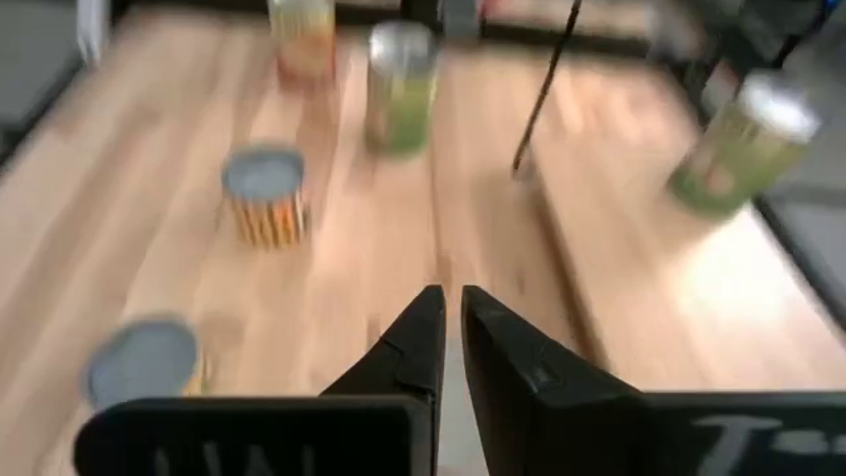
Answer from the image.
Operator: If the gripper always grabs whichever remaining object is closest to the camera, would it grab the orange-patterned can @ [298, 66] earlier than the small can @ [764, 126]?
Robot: No.
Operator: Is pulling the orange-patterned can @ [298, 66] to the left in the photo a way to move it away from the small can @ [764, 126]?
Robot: Yes.
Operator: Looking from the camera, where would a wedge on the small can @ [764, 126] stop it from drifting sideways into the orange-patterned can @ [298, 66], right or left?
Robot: Left.
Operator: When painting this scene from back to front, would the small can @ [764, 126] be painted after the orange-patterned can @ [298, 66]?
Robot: Yes.
